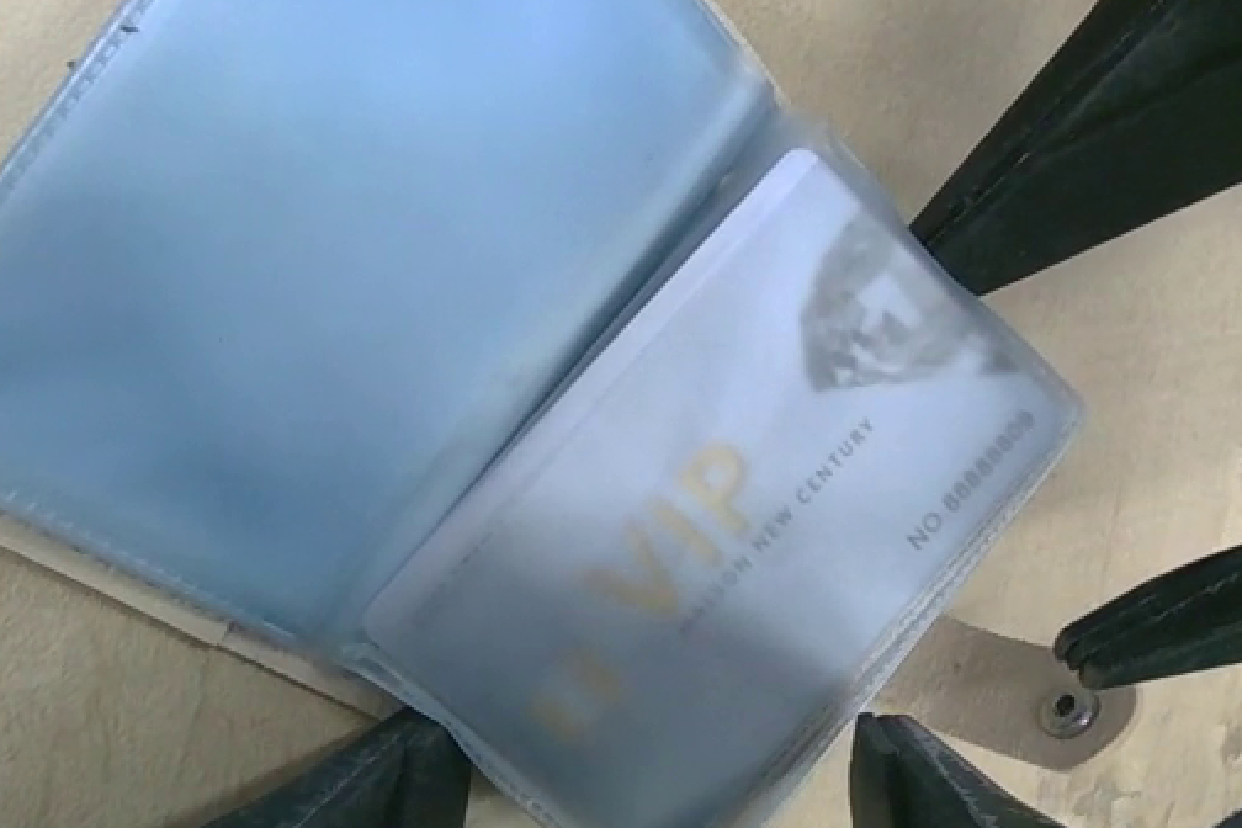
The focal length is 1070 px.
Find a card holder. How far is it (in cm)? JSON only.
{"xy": [417, 235], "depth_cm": 12.5}
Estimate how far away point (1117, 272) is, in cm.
23.7
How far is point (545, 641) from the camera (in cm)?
13.7
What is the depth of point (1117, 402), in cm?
24.5
